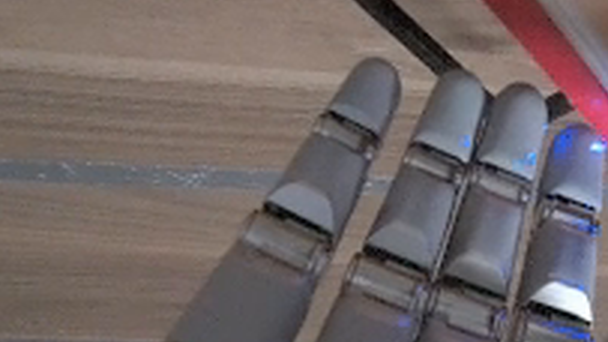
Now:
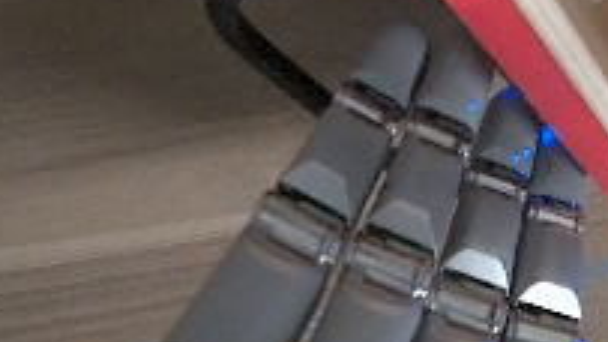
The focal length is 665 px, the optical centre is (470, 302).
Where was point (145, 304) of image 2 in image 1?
[221, 132]
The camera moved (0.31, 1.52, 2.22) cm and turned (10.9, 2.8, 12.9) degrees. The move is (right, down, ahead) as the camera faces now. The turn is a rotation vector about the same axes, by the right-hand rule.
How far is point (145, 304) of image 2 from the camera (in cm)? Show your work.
In image 1: (221, 132)
Lens distortion: small, but non-square pixels can throw off triangulation
Depth by eye ~ 30.1 cm
